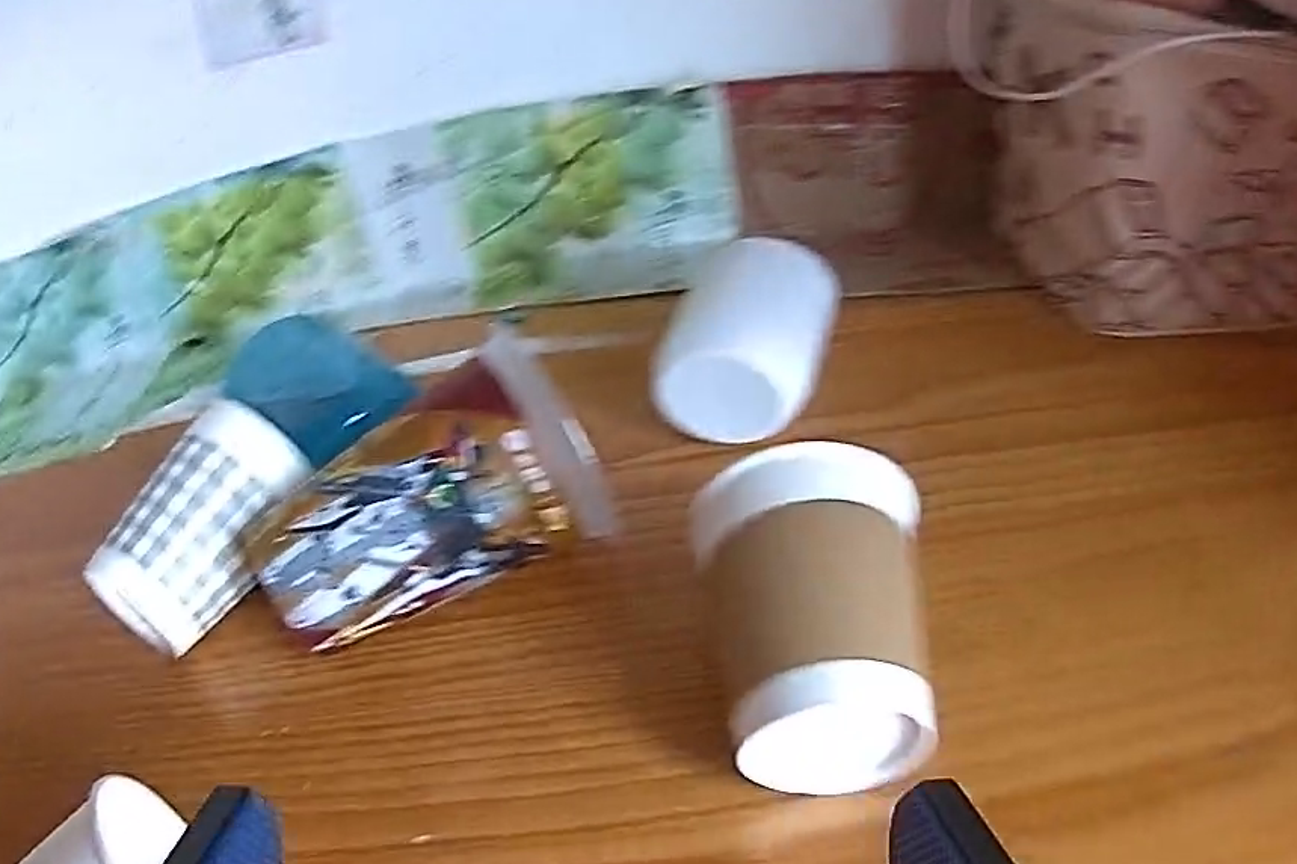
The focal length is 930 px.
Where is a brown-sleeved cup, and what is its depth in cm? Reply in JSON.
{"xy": [816, 612], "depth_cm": 24.2}
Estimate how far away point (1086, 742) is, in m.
0.257
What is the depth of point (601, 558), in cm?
35.4
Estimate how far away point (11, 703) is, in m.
0.347
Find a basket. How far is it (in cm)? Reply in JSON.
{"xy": [1179, 174], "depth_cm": 34.5}
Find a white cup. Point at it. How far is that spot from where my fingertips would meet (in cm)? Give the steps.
Where the fingertips would meet: pixel (599, 804), depth ≈ 12.9 cm
White cup: pixel (742, 354), depth ≈ 35.5 cm
Forward = object depth − fingertip depth = 35.5 − 12.9 = 22.6 cm
Right of the fingertips ≈ 5.7 cm
Down from the fingertips ≈ -11.2 cm
Total distance = √(forward² + right² + down²) = √(22.6² + 5.7² + (-11.2)²) = 25.9 cm
